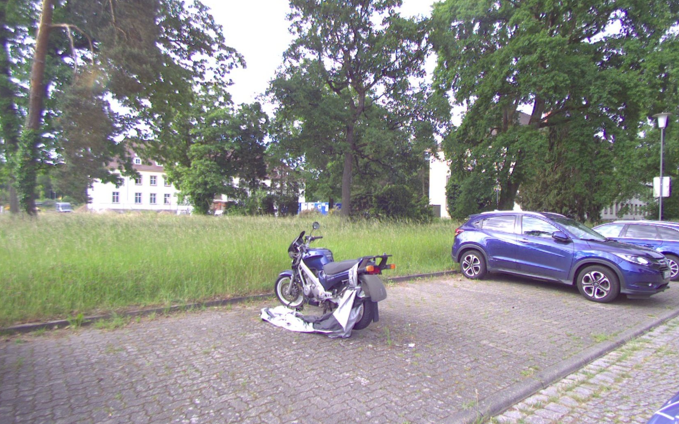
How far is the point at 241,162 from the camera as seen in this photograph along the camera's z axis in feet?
163

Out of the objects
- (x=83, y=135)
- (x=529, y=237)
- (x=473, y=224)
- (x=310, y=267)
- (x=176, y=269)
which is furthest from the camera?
(x=83, y=135)

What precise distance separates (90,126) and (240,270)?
14.5 m

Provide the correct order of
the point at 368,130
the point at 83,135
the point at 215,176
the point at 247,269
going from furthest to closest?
1. the point at 215,176
2. the point at 368,130
3. the point at 83,135
4. the point at 247,269

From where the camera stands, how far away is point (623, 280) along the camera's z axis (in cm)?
714

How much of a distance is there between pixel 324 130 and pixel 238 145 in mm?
30884

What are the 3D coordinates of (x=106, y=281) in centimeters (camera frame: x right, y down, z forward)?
(-340, 97, 595)

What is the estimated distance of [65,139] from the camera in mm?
17391

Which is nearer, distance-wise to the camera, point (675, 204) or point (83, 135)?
point (83, 135)

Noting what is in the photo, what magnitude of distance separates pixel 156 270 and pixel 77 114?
14.4m

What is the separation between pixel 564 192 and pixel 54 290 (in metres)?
46.9

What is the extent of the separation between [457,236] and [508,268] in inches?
57.7

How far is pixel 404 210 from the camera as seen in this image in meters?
33.3

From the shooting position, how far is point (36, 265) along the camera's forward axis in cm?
576

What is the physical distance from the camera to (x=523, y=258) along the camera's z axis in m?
8.43

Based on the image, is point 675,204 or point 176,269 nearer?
point 176,269

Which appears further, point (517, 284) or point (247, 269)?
point (517, 284)

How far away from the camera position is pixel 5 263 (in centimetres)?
578

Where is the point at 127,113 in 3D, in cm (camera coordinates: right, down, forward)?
(-1335, -599, 2571)

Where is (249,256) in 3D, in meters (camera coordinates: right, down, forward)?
(-1.55, 0.73, 7.01)

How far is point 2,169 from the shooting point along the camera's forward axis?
2222 cm

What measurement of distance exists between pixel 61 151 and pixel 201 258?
14.3 meters

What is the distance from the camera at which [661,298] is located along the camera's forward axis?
7.68 metres
